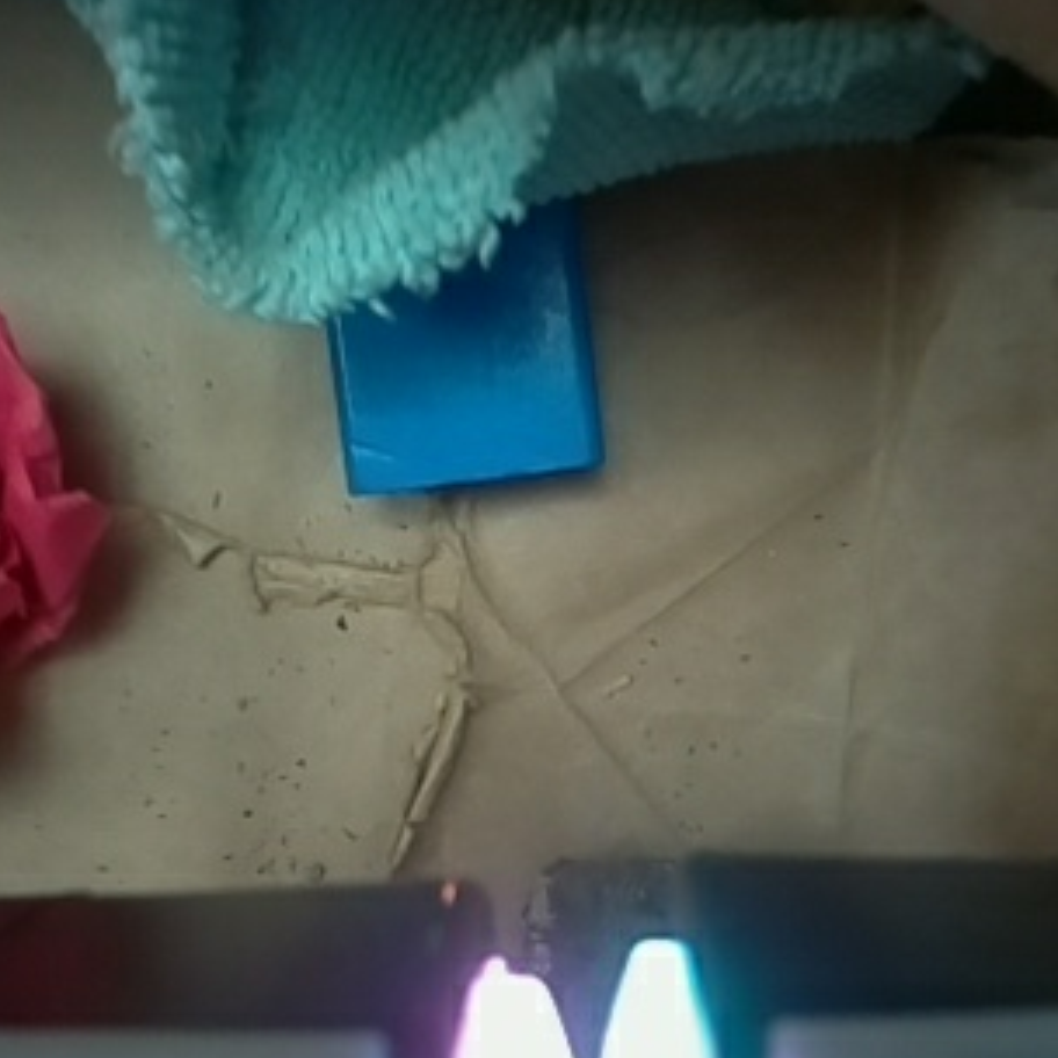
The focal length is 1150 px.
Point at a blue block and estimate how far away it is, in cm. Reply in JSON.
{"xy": [478, 367], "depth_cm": 13.3}
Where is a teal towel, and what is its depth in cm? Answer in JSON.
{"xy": [349, 53], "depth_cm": 11.6}
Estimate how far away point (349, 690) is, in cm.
15.6
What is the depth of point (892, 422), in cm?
15.0
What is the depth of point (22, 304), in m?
0.151
